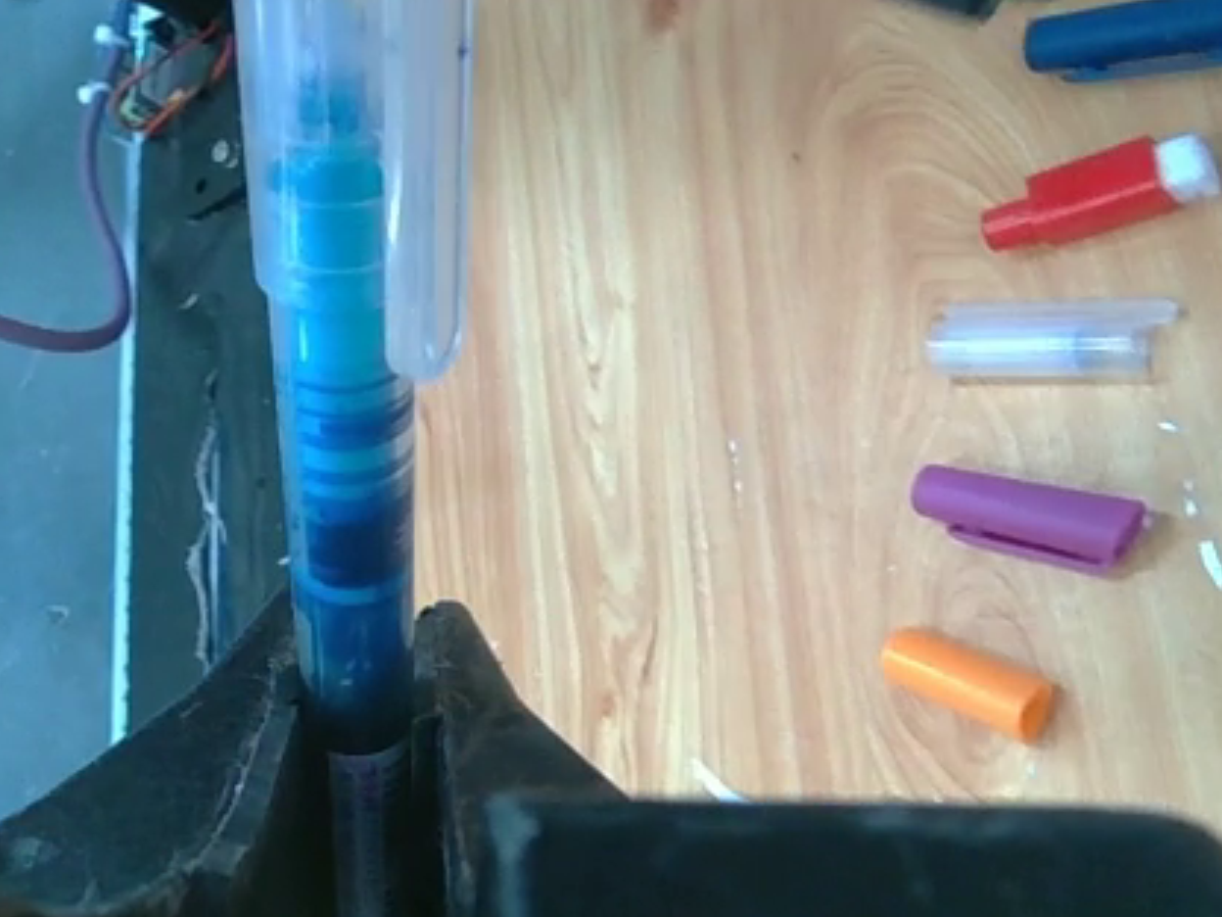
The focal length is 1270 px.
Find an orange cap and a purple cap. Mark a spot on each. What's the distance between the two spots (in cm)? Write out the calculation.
Orange cap: at (935, 665), depth ≈ 24.7 cm
Purple cap: at (1073, 530), depth ≈ 23.3 cm
Offset across the image ≈ 3.4 cm
Depth offset = 24.7 - 23.3 = 1.4 cm
Total distance = √(offset across the image² + depth offset²) = √(3.4² + 1.4²) = 3.7 cm
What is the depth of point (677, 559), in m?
0.305
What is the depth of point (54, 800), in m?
0.086
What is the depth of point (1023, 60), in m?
0.265
